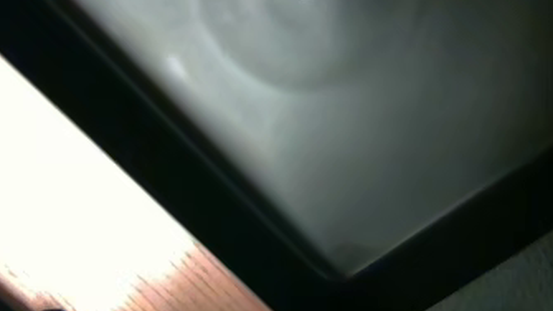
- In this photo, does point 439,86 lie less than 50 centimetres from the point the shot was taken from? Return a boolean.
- true
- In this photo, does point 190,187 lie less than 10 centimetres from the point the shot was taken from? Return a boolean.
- false
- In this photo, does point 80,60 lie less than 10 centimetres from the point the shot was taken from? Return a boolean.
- false
